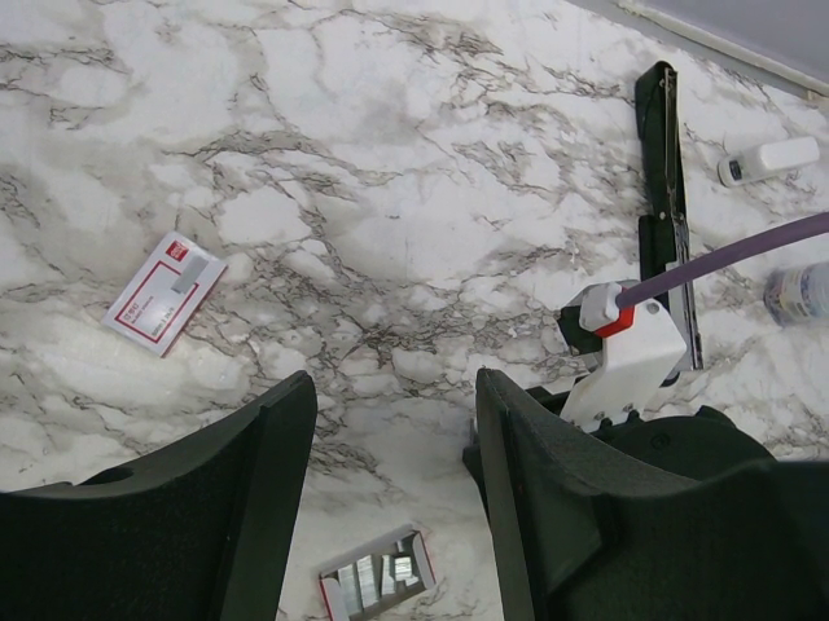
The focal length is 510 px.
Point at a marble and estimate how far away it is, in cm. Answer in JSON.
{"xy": [409, 175], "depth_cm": 37.8}
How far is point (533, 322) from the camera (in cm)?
40.5
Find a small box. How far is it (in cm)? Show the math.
Location: (179, 272)
Opposite edges: (131, 339), (197, 247)
Span in pixels = √((197 − 131)² + (339 − 247)²) = 113 px
Actual span ≈ 6.6 cm
Depth = focal length × actual span / span in pixels = 510 × 6.6 / 113 = 29.8 cm
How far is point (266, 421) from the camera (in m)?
0.102
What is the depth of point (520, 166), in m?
0.415
